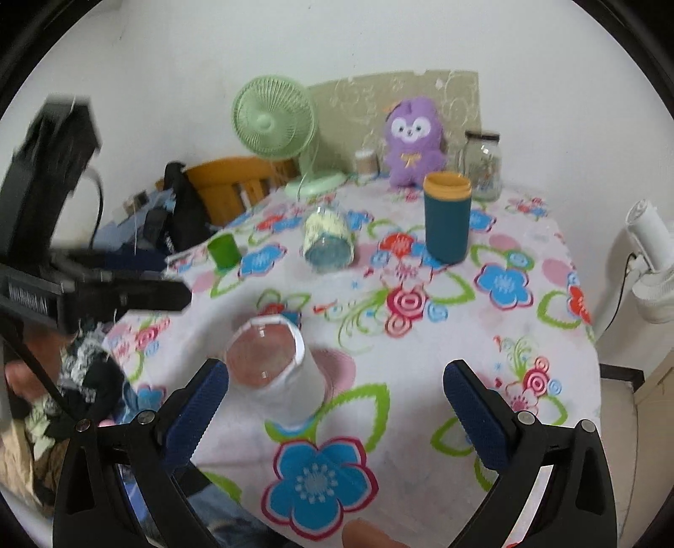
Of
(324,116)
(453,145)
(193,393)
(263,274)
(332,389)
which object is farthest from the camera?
(324,116)

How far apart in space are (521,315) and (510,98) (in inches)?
20.23

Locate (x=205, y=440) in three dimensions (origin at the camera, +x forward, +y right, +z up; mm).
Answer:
(194, -124, -146)

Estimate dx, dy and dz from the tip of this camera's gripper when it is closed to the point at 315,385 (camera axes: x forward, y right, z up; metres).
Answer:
(0.065, -0.017, -0.040)

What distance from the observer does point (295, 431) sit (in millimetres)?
195

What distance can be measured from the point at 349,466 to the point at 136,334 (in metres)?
0.388

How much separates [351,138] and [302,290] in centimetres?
51.6

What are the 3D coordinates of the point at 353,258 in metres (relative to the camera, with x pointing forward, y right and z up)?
(0.370, 0.025, 0.042)

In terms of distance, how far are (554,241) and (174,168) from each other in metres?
1.287

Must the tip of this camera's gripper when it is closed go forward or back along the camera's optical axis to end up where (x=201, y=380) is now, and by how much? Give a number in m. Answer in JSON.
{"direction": "back", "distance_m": 0.042}

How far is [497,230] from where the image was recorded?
36.0cm

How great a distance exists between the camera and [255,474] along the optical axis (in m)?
0.167

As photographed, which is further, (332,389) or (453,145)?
(453,145)

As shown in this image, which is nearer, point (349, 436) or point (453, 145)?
point (349, 436)

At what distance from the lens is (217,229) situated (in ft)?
3.601

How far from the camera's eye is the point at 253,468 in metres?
0.171

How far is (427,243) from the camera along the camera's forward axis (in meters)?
0.331

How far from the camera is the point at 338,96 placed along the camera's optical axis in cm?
55.8

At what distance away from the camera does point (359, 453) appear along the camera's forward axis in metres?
0.171

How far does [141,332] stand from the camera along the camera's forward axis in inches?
13.28

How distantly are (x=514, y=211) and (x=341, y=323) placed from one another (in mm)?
404

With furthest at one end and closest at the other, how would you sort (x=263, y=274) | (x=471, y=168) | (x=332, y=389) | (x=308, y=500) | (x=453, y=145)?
1. (x=453, y=145)
2. (x=471, y=168)
3. (x=263, y=274)
4. (x=332, y=389)
5. (x=308, y=500)

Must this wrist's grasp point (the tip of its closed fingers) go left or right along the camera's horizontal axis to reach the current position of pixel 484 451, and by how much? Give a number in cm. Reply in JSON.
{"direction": "right", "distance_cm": 4.9}

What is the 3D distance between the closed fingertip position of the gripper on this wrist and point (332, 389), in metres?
0.108

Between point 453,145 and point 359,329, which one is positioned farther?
point 453,145

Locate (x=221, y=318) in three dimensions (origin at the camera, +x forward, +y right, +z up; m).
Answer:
(0.328, -0.155, -0.041)

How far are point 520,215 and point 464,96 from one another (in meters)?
0.310
